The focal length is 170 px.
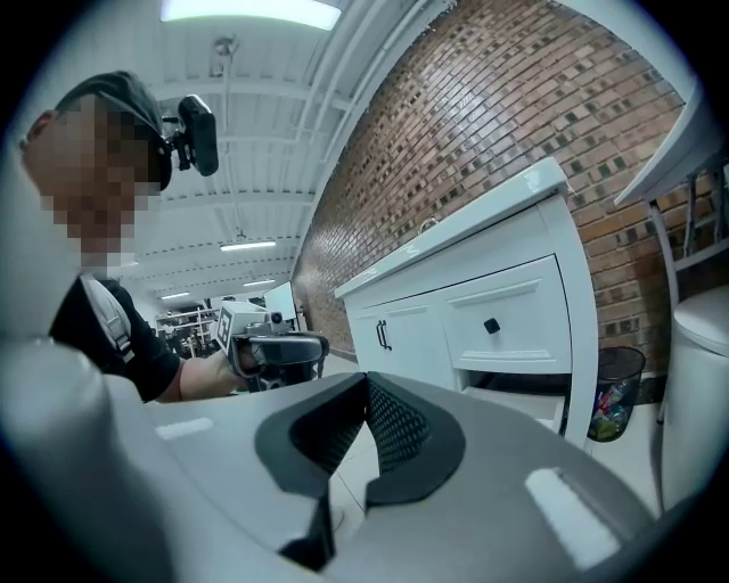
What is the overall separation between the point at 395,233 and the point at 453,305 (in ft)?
3.208

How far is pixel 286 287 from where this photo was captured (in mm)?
3995

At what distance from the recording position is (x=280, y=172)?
7.170ft

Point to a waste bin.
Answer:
[615, 393]

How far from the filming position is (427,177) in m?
0.911

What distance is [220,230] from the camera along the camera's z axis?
286.9cm

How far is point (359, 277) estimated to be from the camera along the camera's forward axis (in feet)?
2.372

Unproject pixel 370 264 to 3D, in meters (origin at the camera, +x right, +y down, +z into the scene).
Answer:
(0.047, -0.241, 1.625)

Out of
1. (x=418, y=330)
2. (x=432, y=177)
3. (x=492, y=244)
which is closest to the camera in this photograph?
(x=492, y=244)

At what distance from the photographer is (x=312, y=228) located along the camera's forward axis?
131.04 inches

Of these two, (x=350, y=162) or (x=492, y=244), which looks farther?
(x=350, y=162)

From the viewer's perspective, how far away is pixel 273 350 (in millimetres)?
183

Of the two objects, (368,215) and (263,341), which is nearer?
(263,341)

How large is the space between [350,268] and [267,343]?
184.3cm

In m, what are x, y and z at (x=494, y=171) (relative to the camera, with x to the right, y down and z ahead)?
(0.590, -0.543, 0.582)

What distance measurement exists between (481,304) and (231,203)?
3.464 meters

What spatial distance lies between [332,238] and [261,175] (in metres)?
1.542

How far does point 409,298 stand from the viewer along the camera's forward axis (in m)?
0.541
